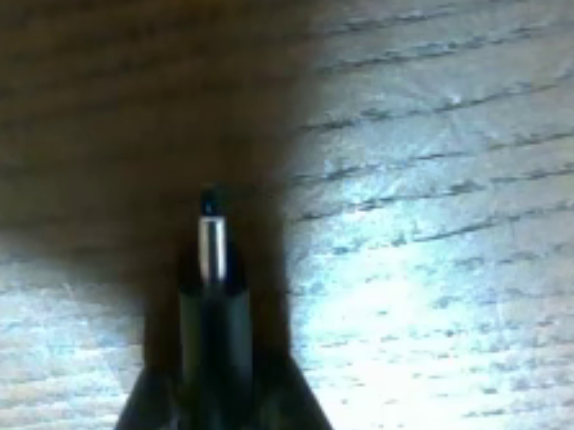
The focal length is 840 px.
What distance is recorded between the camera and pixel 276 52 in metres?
0.071

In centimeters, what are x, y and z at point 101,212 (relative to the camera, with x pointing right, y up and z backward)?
(-1.8, 0.0, -8.1)

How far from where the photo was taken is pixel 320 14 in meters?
0.070

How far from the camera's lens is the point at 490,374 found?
0.101 metres

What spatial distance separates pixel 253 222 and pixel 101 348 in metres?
0.024

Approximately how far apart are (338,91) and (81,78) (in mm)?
23

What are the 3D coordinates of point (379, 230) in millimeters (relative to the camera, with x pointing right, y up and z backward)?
(9, -1, -86)

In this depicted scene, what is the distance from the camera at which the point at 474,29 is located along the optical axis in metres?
0.072

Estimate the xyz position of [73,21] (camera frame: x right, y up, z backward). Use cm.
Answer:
(-1.8, 1.6, -6.8)

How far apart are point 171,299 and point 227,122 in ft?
0.076

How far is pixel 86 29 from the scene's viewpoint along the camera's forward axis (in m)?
0.068

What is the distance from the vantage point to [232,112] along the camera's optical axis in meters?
0.075

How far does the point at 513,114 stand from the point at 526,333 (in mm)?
30

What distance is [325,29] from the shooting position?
0.232ft

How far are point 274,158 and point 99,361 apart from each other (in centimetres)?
3.3

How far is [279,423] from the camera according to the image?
0.264ft

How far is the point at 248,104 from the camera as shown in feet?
0.245

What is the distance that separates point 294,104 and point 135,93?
1.4 cm
